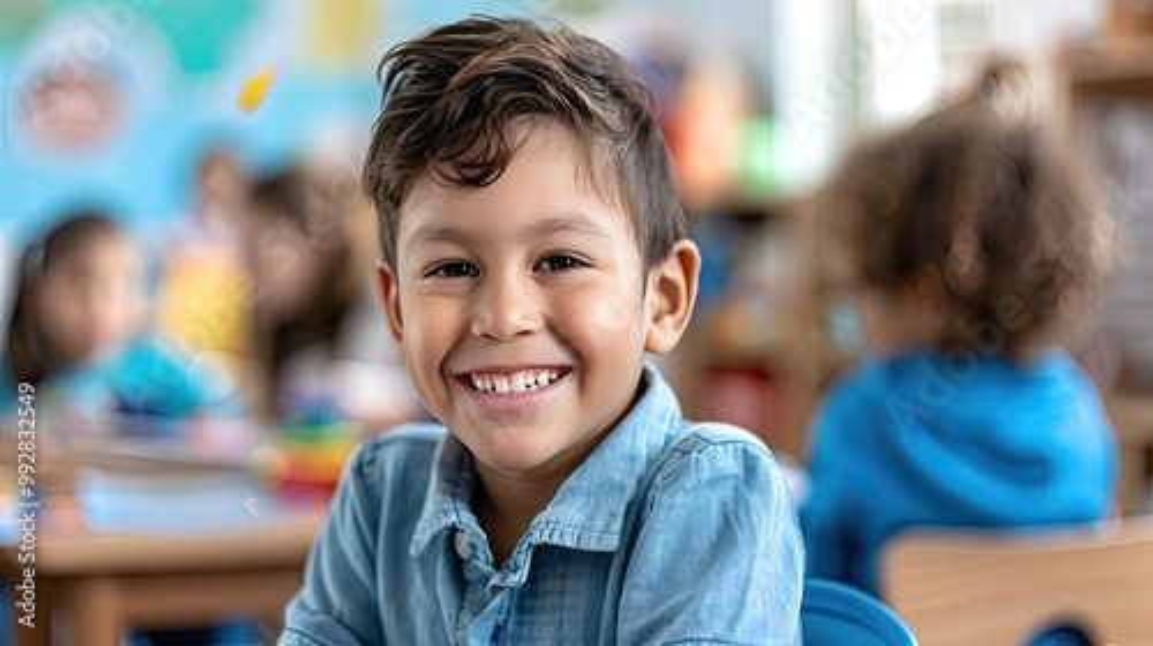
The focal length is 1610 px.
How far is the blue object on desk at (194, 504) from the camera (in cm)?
181.2
